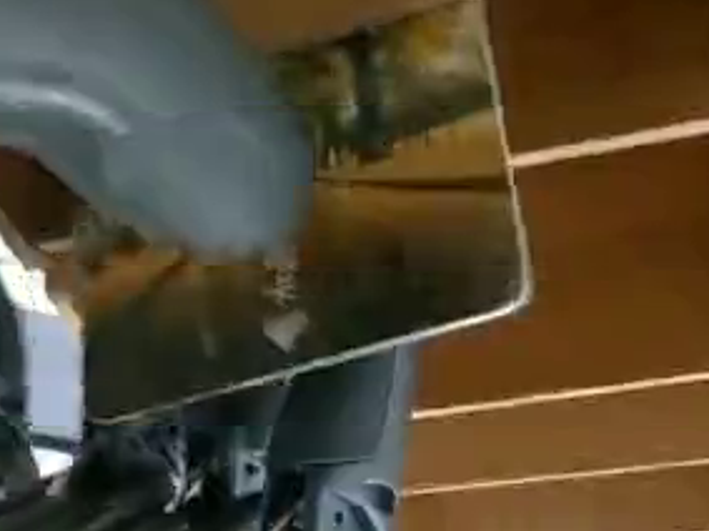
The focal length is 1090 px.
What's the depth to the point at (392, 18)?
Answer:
I'd say 124 mm.
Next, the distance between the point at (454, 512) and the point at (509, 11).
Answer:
Roughly 106 mm in a straight line.
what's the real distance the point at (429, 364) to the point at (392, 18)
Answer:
About 72 mm apart.
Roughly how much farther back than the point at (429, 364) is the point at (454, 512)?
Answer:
35 mm.
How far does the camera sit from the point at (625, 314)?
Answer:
The depth is 174 mm.
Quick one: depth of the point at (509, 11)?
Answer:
Close to 149 mm.
